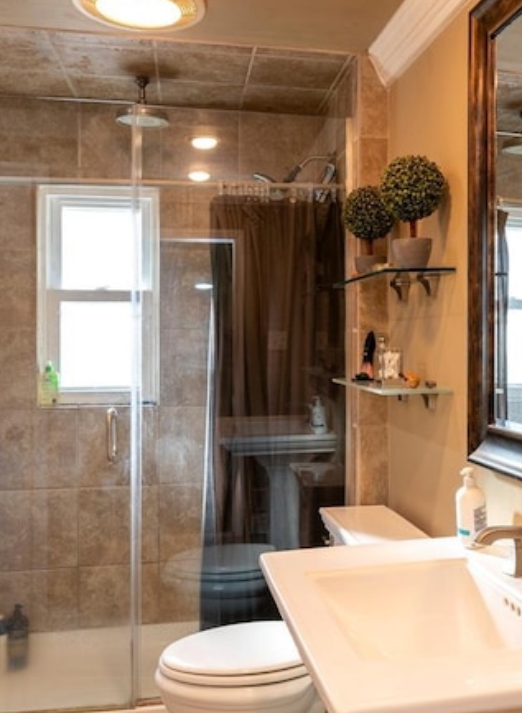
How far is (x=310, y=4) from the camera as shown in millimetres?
2114

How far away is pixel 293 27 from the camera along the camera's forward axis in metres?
2.27

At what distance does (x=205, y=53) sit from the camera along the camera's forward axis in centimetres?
257

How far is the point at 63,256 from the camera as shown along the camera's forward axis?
304 cm

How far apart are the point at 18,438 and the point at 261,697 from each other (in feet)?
5.11

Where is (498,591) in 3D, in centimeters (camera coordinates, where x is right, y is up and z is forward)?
(47, -46, 138)

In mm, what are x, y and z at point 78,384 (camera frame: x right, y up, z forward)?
(-726, -120, 3048)

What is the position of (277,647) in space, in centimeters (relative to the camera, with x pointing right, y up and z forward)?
(5, -85, 211)

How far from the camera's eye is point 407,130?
7.48 ft

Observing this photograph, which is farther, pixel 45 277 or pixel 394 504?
pixel 45 277

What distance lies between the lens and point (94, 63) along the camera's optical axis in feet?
8.91

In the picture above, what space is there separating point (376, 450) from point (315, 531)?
0.46 meters

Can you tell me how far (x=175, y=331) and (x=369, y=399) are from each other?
2.76 feet

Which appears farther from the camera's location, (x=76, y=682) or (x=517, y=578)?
(x=76, y=682)

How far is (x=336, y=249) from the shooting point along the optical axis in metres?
2.69

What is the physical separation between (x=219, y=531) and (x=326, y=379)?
741mm

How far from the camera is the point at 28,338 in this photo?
3045 mm

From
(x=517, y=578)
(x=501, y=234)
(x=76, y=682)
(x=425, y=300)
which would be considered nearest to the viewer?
(x=517, y=578)

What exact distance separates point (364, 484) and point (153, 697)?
43.9 inches

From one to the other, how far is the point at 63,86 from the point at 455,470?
2087 millimetres

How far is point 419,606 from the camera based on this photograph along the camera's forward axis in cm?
148

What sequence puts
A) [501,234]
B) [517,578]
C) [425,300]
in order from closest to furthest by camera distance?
[517,578]
[501,234]
[425,300]

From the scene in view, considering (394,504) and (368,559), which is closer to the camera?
(368,559)
